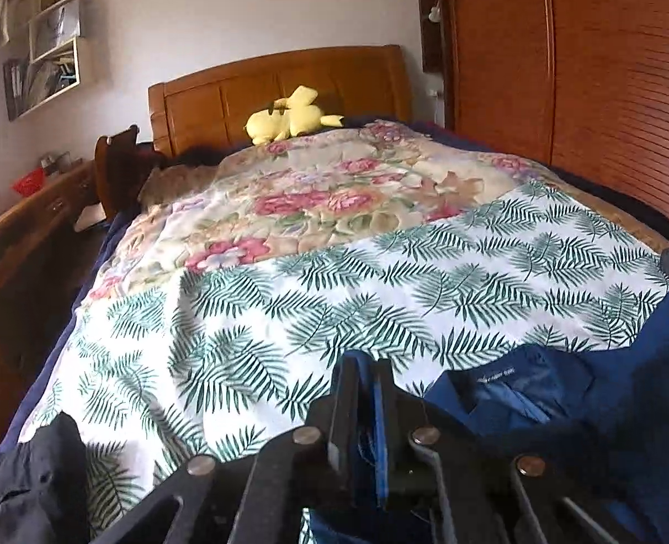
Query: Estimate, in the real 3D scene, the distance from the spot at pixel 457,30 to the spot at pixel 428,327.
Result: Roughly 1.59m.
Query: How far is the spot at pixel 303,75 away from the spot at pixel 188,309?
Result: I'd say 1.55m.
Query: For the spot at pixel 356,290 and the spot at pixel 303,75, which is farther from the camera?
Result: The spot at pixel 303,75 sits farther back.
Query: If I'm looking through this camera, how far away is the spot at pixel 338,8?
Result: The camera is 1.53m from the spot at pixel 338,8.
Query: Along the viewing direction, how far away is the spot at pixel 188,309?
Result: It's roughly 0.57m from the lens.
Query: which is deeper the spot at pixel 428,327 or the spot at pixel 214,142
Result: The more distant is the spot at pixel 214,142.
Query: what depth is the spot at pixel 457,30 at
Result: Looks like 1.29m.
